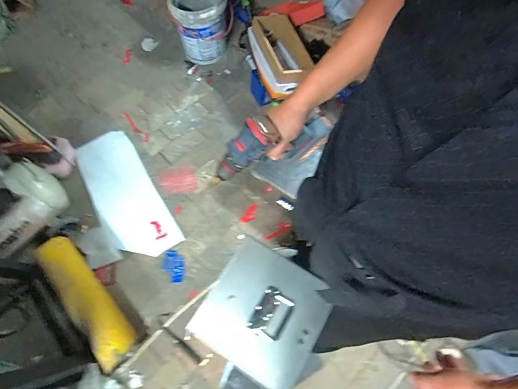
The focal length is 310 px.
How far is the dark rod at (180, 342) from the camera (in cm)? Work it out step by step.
Edge pixels: (160, 315), (197, 364)
True size ≈ 25.8 cm
Apparent size = sqrt((197 - 160)^2 + (364 - 315)^2) = 61 px
Distance from the camera = focal length * true size / apparent size = 310 * 25.8 / 61 = 131.1 cm
